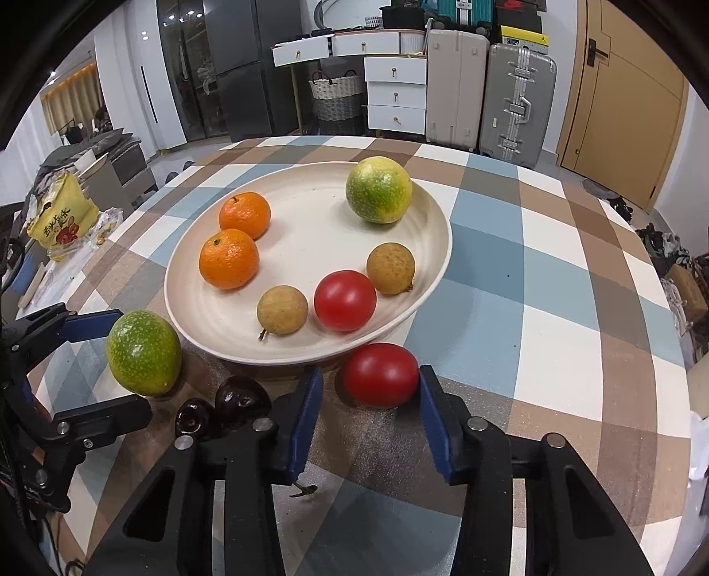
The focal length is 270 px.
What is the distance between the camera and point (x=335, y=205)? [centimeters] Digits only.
24.2
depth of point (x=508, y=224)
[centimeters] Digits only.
22.8
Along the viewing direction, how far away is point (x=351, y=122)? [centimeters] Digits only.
163.2
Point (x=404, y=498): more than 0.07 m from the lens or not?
Yep
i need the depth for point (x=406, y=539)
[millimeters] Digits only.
94
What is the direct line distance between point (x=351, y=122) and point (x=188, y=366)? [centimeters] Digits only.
201.6
